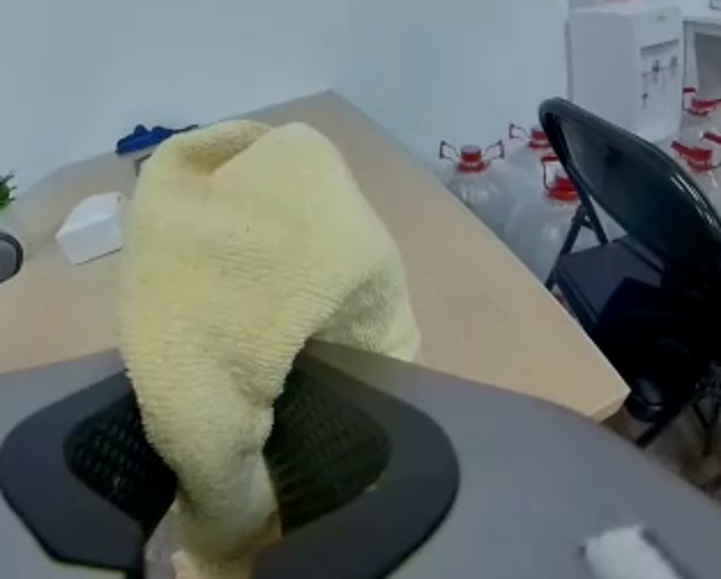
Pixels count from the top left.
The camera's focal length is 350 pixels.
which one closer to camera, pixel (x=171, y=54) or pixel (x=427, y=95)?
A) pixel (x=427, y=95)
B) pixel (x=171, y=54)
B
Please determine whether pixel (x=406, y=33) is closer to the camera than pixel (x=544, y=130).
A) No
B) Yes
A
What's the depth to pixel (x=471, y=192)?
A) 469 millimeters
B) 1016 millimeters
B
what is distance of pixel (x=252, y=38) to the camera
A) 2691 millimeters
B) 416 millimeters
C) 775 millimeters
D) 1444 millimeters
C
I want to know how far pixel (x=26, y=8) is from the camera.
A) 986 millimeters
B) 478 millimeters
C) 231 millimeters
B
how far apart pixel (x=252, y=38) and pixel (x=471, y=192)
A) 779 millimeters
B) 456 millimeters
A
